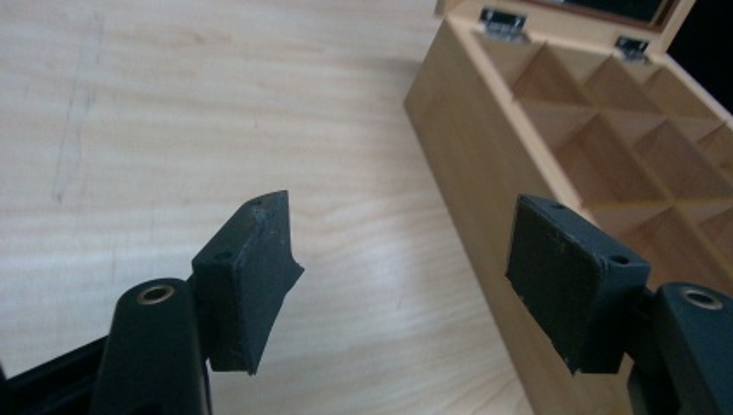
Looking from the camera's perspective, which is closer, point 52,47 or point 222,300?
point 222,300

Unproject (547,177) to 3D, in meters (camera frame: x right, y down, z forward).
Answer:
(0.084, -0.014, 0.171)

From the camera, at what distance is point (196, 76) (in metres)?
0.245

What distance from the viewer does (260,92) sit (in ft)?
0.834

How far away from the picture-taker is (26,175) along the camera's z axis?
6.93 inches

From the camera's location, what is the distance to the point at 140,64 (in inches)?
9.35

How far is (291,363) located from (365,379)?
0.034 m

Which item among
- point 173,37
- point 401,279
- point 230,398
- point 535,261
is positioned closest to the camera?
point 535,261

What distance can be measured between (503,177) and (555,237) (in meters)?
0.120

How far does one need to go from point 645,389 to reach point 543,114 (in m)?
0.181

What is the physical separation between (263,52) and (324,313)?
0.203 m

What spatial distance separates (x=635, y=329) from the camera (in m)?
0.069

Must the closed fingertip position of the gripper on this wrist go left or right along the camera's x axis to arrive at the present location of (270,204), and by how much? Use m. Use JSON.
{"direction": "left", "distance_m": 0.034}

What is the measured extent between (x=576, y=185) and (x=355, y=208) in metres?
0.146

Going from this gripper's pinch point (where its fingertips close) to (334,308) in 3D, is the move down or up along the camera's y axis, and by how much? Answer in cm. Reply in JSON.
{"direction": "down", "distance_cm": 4.3}

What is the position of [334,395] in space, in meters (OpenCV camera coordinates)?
(-0.013, 0.082, 0.161)

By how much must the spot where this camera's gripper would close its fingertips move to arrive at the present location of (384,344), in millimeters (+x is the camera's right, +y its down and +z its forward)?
(-1, 60, 68)

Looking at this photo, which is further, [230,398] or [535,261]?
[230,398]

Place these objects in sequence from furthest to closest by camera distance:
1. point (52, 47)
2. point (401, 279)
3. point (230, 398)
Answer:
1. point (52, 47)
2. point (401, 279)
3. point (230, 398)

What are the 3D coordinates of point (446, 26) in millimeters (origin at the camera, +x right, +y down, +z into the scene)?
(52, -114, 236)

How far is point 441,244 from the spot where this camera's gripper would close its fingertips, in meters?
0.119

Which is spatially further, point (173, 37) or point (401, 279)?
point (173, 37)

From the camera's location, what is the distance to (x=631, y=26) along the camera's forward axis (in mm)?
295

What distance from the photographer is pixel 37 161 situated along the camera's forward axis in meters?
0.182

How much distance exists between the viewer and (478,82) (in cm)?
21.0

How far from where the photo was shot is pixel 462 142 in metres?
0.226

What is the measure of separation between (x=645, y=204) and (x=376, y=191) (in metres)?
0.142
